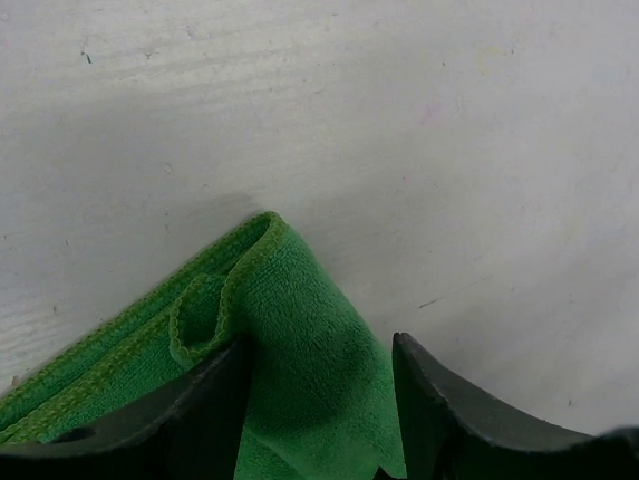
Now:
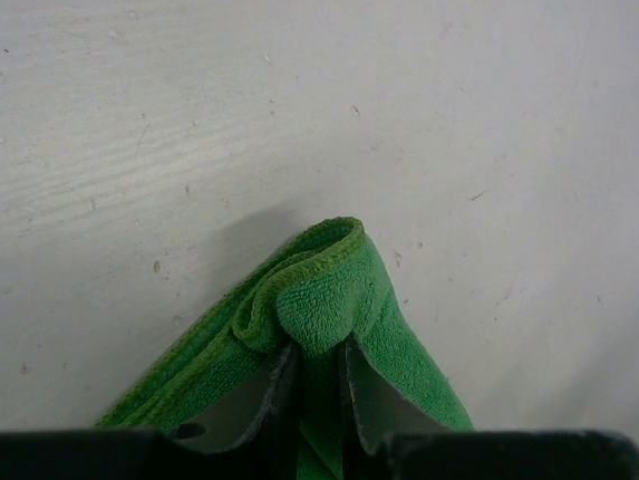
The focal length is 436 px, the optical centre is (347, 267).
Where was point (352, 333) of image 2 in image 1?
moved
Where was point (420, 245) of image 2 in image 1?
hidden
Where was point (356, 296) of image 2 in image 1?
moved
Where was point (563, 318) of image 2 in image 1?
hidden
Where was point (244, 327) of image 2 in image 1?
moved
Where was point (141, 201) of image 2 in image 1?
[1, 322]
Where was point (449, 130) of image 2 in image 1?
[407, 233]
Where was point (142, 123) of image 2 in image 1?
[5, 246]
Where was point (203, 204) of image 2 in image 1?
[74, 323]
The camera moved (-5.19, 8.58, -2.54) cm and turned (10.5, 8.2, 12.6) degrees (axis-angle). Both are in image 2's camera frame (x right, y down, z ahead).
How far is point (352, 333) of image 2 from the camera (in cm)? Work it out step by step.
In image 1: it moved, so can't triangulate
Estimated depth ≈ 14.2 cm
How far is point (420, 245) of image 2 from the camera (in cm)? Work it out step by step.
In image 1: hidden, so can't triangulate
Estimated depth ≈ 20.4 cm
